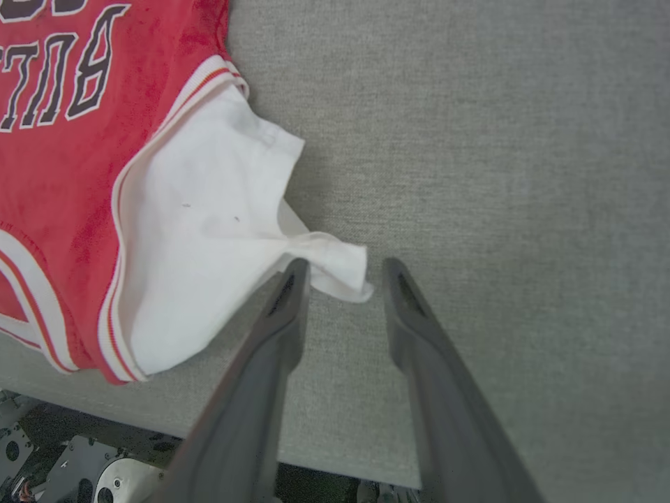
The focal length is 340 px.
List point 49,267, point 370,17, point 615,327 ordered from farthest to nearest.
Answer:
point 49,267
point 370,17
point 615,327

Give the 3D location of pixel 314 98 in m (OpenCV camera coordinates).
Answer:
(-0.009, -0.070, 0.155)

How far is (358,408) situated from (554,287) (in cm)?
9.6

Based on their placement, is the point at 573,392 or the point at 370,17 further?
the point at 370,17

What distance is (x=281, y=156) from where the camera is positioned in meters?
0.155

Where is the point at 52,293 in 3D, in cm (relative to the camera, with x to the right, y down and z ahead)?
(-16.3, 2.4, 19.4)

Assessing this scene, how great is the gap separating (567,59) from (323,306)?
0.145 metres

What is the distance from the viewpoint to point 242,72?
16.3 cm

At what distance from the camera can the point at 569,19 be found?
135 mm

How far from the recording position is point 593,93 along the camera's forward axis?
0.425ft

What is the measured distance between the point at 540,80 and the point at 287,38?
0.375 ft

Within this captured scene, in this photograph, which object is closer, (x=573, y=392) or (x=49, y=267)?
(x=573, y=392)

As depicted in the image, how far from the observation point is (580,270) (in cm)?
12.5

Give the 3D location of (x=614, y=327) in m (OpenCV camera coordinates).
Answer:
(0.103, 0.028, 0.121)

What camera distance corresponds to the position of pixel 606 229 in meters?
0.124

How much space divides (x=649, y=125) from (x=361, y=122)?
113 mm

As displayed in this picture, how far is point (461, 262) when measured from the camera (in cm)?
13.8

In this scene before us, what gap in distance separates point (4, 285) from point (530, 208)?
297 mm

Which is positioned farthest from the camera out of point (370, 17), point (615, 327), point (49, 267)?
point (49, 267)

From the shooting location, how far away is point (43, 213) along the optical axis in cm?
19.8

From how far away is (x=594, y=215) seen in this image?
0.126m

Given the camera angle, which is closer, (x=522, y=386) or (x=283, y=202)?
(x=522, y=386)

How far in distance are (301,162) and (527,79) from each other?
10.1 centimetres
